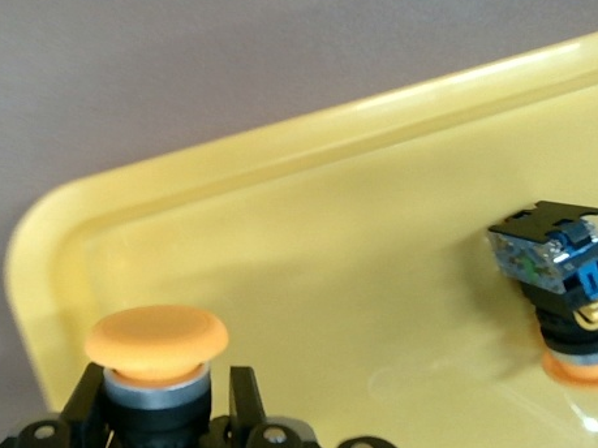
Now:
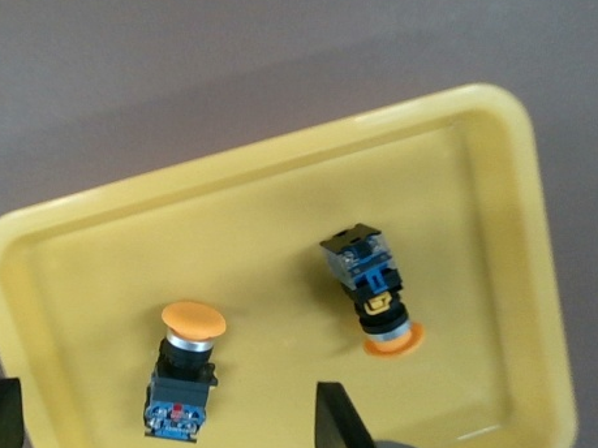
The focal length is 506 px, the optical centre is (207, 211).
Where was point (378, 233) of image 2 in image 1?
[597, 213]
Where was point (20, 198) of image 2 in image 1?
[72, 166]
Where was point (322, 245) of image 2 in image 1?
[494, 231]
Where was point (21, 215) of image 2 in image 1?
[85, 188]
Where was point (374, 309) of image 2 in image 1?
[594, 322]
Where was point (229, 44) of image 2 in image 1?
out of view
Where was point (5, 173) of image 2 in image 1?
[51, 129]
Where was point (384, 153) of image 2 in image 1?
[577, 103]
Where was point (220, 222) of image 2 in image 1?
[355, 199]
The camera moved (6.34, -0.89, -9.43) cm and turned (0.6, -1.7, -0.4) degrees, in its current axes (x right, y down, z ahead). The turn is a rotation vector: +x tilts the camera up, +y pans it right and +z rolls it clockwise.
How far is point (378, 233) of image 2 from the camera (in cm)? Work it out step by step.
In image 1: (597, 213)
Lens distortion: small
Corrected for the turn = (597, 213) rotated by (-0.6, 1.7, 0.4) degrees = (622, 221)
Shift in x = 622 - 378 = 244 px
Pixels from centre = 622 - 207 = 415 px
Depth = (focal length · move right - pixels from centre · move ahead) / shift = (506 · 6.34 - 415 · (-9.43)) / 244 = (3208.04 - (-3913.45)) / 244 = 7121.49 / 244 = 29.2 cm
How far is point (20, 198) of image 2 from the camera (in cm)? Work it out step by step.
In image 1: (72, 166)
Lens distortion: small
Corrected for the turn = (72, 166) rotated by (-0.6, 1.7, 0.4) degrees = (88, 171)
Shift in x = 88 - 20 = 68 px
Pixels from centre = 88 - 207 = -119 px
Depth = (focal length · move right - pixels from centre · move ahead) / shift = (506 · 6.34 - (-119) · (-9.43)) / 68 = (3208.04 - 1122.17) / 68 = 2085.87 / 68 = 30.7 cm
